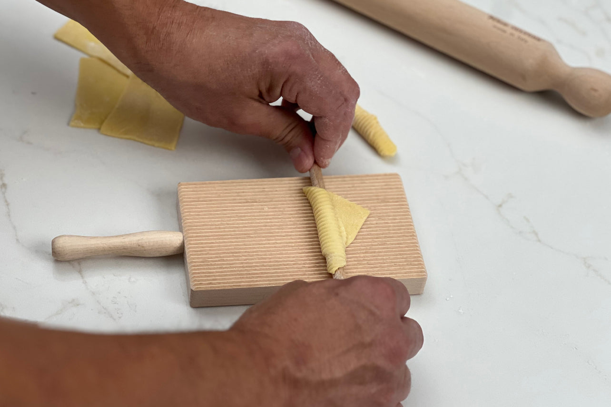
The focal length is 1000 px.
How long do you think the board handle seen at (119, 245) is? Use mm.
73 mm
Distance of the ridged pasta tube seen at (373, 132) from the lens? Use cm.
62.6 cm
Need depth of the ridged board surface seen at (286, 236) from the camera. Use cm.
55.8 cm
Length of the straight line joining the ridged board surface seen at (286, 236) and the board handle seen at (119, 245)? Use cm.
9.2 cm
